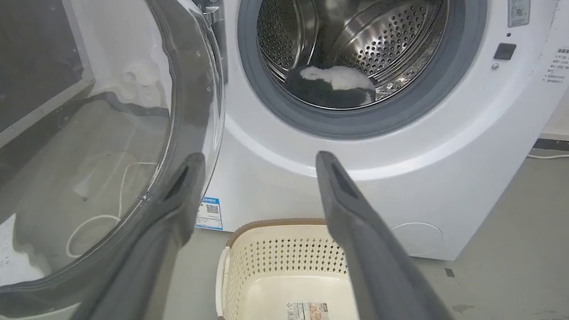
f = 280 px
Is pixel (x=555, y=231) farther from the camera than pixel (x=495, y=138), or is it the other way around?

pixel (x=555, y=231)

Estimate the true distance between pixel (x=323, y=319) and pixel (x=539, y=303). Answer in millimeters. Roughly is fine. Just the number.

470

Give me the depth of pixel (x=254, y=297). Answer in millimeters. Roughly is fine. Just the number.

588

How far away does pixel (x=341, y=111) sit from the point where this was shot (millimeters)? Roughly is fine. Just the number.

558

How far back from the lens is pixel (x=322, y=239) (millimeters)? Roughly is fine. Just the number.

587

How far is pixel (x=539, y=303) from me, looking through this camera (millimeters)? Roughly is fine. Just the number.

619

